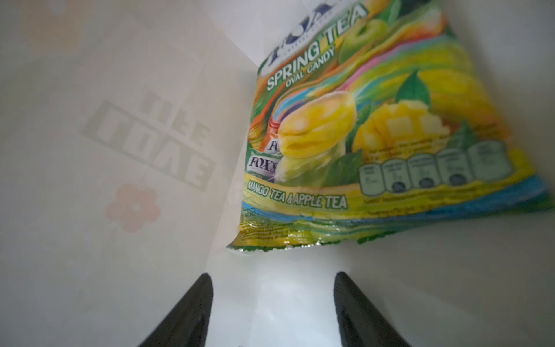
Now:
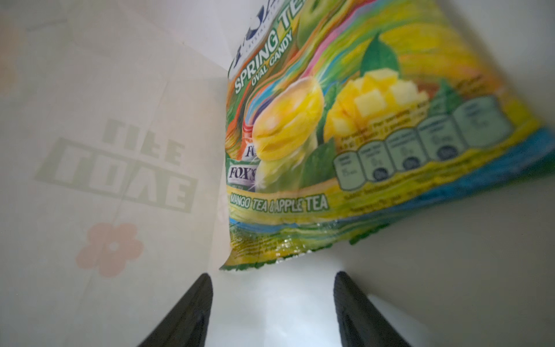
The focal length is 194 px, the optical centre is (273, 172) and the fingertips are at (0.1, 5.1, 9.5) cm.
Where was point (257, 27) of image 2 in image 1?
[299, 34]
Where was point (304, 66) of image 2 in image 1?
[342, 81]
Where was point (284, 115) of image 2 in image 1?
[314, 120]
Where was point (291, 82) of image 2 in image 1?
[326, 92]
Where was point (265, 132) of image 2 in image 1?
[292, 131]
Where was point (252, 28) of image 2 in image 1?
[293, 34]
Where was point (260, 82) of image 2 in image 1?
[295, 85]
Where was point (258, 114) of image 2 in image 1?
[288, 114]
